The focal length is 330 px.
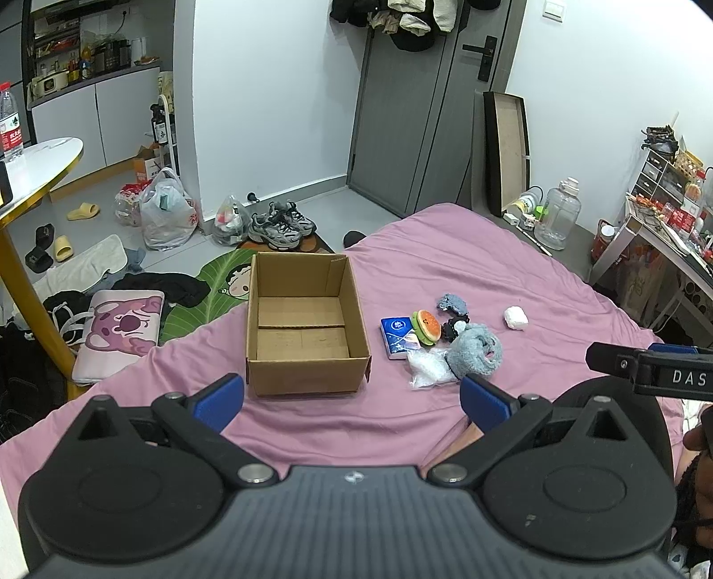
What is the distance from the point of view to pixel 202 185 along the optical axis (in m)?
1.236

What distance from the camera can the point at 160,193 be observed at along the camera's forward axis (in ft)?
3.696

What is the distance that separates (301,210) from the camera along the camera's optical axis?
5.314 feet

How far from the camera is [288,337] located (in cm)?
49.7

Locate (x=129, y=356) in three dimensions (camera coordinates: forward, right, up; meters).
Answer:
(0.784, -0.639, -0.169)

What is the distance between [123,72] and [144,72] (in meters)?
0.152

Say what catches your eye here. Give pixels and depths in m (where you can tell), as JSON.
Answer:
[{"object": "clear plastic bag", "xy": [430, 368]}, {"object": "pink bedsheet", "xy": [468, 267], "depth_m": 0.671}, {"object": "open cardboard box", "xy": [306, 339], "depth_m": 0.499}, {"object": "pillow", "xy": [120, 334], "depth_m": 0.819}, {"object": "round table", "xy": [31, 169]}, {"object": "small grey cloth", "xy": [451, 304], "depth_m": 0.574}]

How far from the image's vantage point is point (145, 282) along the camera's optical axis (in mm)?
1027

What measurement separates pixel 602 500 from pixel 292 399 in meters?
0.412

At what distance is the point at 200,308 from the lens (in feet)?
3.508

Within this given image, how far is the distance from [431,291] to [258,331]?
0.323 m

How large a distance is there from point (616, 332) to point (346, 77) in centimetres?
154.9

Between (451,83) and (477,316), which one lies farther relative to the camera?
(451,83)

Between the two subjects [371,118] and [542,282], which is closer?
[542,282]

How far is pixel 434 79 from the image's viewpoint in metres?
1.186

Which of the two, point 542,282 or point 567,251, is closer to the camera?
point 542,282

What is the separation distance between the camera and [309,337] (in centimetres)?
50.3

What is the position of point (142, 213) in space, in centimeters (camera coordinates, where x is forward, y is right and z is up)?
(113.6, -86.1, 34.3)
